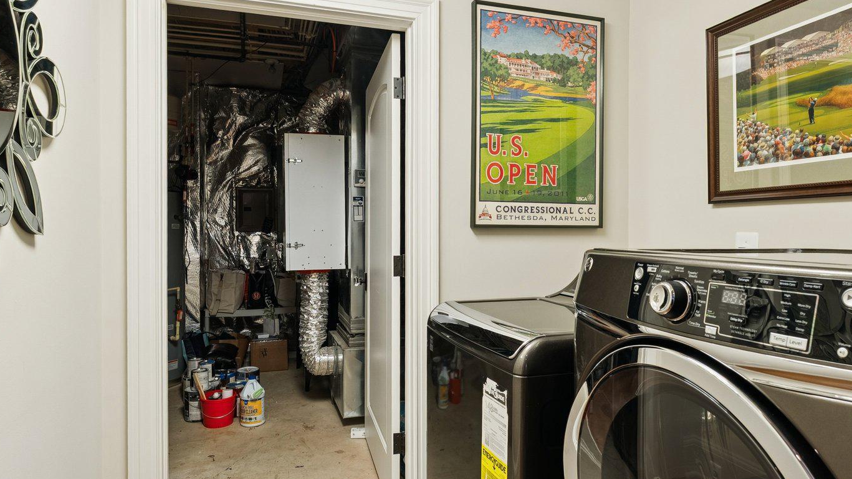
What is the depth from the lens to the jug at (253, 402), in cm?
315.3
